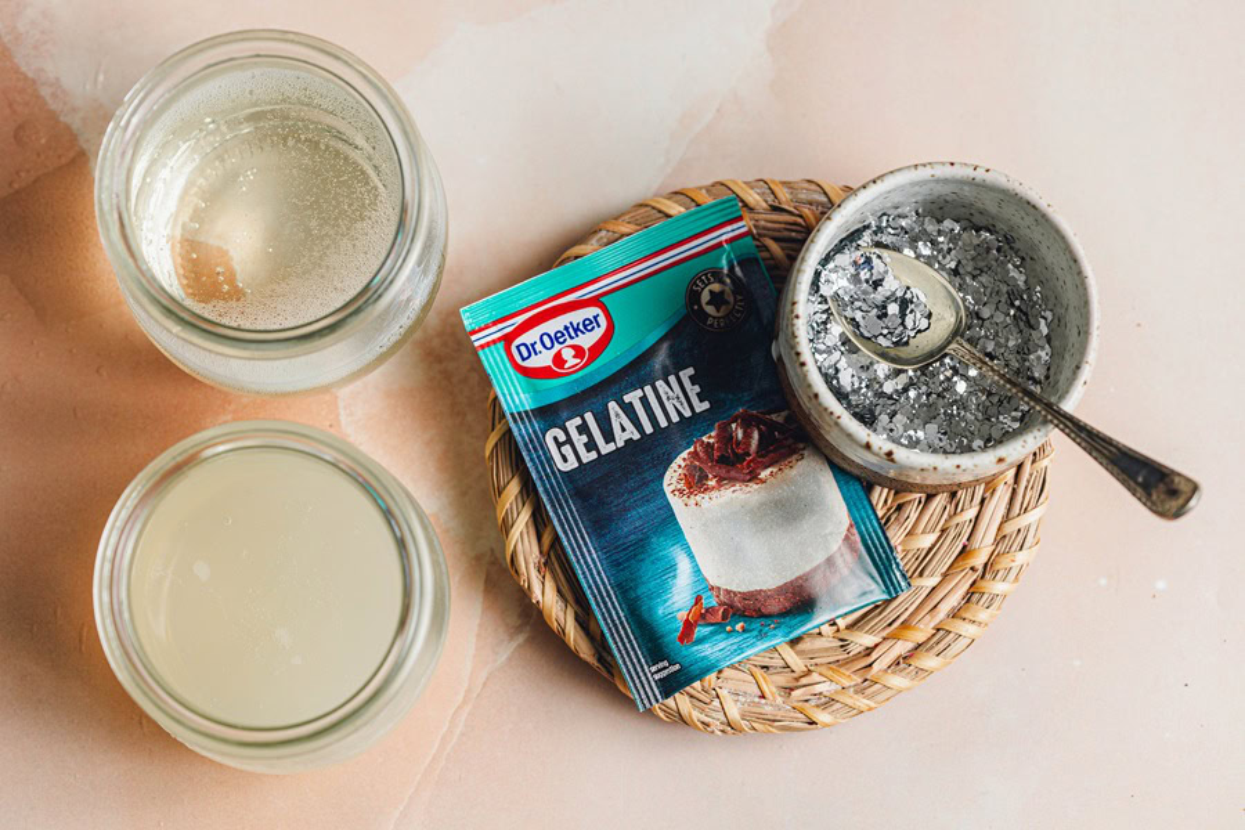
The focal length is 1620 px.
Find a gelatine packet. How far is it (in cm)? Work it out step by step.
Location: (678, 451)
Opposite edges: (587, 256), (769, 646)
Span in pixels = √((769 - 587)² + (646 - 256)²) = 430 px
Real span ≈ 10.4 cm
Distance from the camera = focal length · real span / span in pixels = 1620 · 10.4 / 430 = 39.2 cm
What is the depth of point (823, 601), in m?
0.387
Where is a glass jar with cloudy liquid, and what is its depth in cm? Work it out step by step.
Location: (270, 213)
Opposite edges: (179, 53), (361, 371)
Span in pixels = √((361 - 179)² + (371 - 53)²) = 366 px
Real span ≈ 8.5 cm
Distance from the camera = focal length · real span / span in pixels = 1620 · 8.5 / 366 = 37.6 cm
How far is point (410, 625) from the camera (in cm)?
35.7
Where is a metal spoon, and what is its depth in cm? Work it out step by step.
Location: (952, 342)
Opposite edges: (866, 251), (1190, 508)
Span in pixels = √((1190 - 866)² + (508 - 251)²) = 414 px
Real span ≈ 9.0 cm
Distance from the camera = focal length · real span / span in pixels = 1620 · 9.0 / 414 = 35.2 cm
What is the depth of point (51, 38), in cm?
41.1
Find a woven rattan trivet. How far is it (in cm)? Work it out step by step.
Location: (845, 648)
Opposite edges: (559, 262), (945, 664)
Span in pixels = √((945 - 559)² + (664 - 262)²) = 557 px
Real span ≈ 13.5 cm
Distance from the camera = focal length · real span / span in pixels = 1620 · 13.5 / 557 = 39.3 cm
